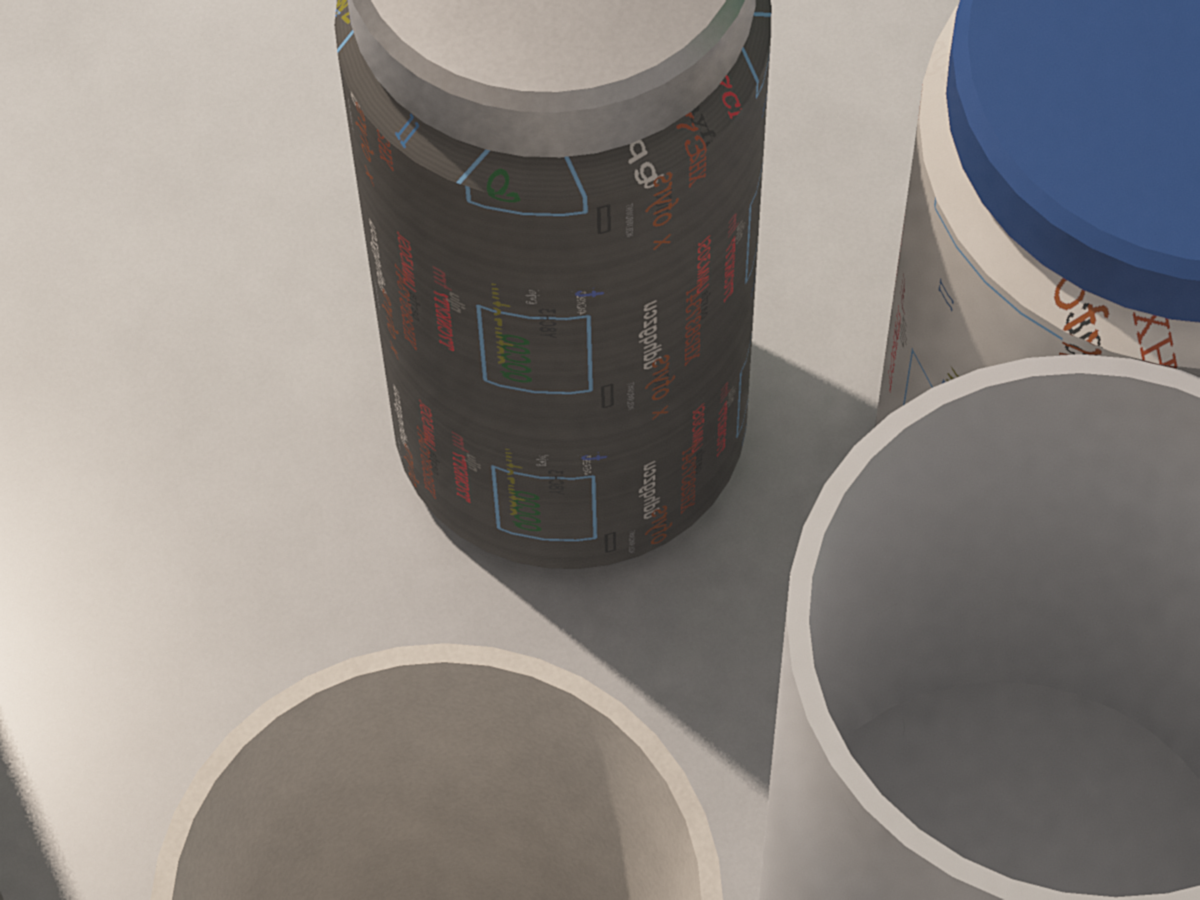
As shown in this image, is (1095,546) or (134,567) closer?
(1095,546)

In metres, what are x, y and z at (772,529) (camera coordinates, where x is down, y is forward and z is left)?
(0.014, 0.548, -0.031)

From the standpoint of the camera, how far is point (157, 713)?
1.749 ft

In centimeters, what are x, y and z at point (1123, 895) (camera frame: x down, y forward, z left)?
(7.4, 51.1, -8.7)

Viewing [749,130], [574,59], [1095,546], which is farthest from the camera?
[1095,546]

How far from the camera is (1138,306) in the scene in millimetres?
431

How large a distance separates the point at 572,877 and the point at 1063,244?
0.133m

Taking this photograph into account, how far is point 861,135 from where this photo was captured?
0.588 meters

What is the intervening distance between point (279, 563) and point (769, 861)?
0.374ft

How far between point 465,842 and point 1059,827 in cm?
10.2

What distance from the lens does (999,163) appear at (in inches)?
16.92

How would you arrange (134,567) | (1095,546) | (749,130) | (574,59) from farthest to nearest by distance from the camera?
1. (134,567)
2. (1095,546)
3. (749,130)
4. (574,59)

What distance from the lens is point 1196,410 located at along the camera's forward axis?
17.15 inches

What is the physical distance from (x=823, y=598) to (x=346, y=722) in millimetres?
74

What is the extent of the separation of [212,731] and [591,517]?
76mm

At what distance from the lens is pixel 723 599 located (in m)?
0.542

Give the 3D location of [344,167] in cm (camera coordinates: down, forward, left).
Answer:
(-5.4, 58.6, 4.9)

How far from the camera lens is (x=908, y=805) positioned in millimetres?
519

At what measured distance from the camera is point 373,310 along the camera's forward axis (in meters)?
0.571

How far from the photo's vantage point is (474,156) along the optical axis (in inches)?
17.06

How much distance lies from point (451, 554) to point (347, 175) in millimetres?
83

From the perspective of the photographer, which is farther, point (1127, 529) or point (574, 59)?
point (1127, 529)
